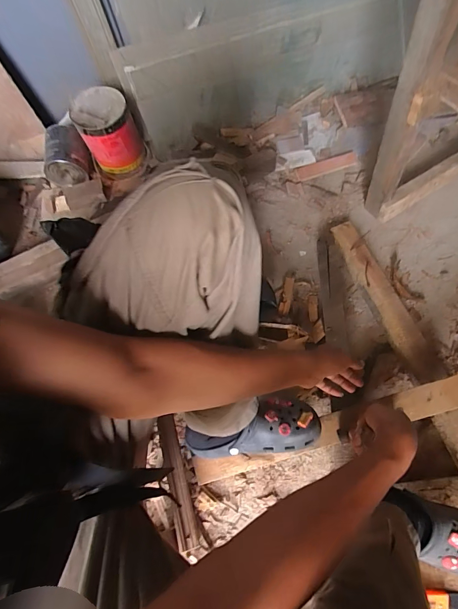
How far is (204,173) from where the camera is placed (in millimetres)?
339

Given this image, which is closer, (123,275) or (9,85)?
(123,275)

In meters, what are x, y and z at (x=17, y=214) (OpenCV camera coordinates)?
(-0.592, -0.245, 1.121)

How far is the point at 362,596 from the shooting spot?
0.314m

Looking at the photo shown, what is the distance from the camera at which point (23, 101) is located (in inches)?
41.38

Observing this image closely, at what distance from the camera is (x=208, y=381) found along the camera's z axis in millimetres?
393

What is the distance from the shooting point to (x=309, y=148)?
1091mm

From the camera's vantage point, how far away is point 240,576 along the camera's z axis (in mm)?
243

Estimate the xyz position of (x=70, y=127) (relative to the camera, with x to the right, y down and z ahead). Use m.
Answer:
(-0.426, -0.481, 1.095)

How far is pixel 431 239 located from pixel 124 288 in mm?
867

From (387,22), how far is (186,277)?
1.244 m

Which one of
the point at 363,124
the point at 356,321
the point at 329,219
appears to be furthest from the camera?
the point at 363,124

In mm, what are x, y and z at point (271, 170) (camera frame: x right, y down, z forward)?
(134, -379, 1044)

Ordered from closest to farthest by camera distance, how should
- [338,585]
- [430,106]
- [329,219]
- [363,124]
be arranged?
[338,585], [430,106], [329,219], [363,124]

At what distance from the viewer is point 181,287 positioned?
361mm

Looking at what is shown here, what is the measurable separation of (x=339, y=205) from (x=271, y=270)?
0.292m

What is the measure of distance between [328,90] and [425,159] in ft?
1.266

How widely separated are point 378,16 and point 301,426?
1.247 m

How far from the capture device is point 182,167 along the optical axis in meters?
0.336

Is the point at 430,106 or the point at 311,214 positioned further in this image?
the point at 311,214

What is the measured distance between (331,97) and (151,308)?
3.498ft

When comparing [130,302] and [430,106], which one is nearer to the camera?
[130,302]

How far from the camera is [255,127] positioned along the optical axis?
1130mm
